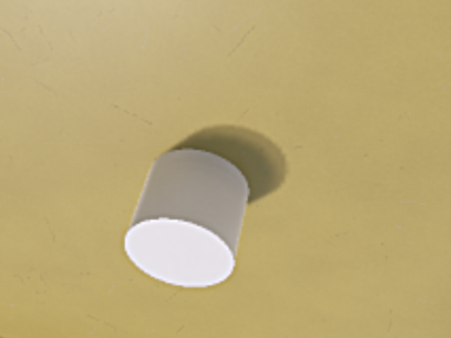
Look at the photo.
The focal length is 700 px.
In this picture, how far from the camera is the tray at (295,9), in millimeters? Answer in JSON.
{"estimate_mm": 148}
What is the distance between the camera and the cap at (189,219), in millimeters? Answer in JSON.
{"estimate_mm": 172}
Guess how far the point at (394,127) is from the lens. [millimeters] Answer in JSON.
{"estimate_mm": 169}
Does the camera see the point at (153,66) from a shorter distance than the point at (87,174)? Answer in JSON.
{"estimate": true}
Say whether the point at (261,157) is located less than 90 mm from the camera that shot this. Answer in JSON.
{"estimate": false}
Depth of the point at (350,284) from the viewer, in millimeters? Answer in JSON.
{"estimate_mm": 220}
Give me the depth of the point at (364,269). [millimeters] Answer in JSON.
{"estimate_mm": 213}
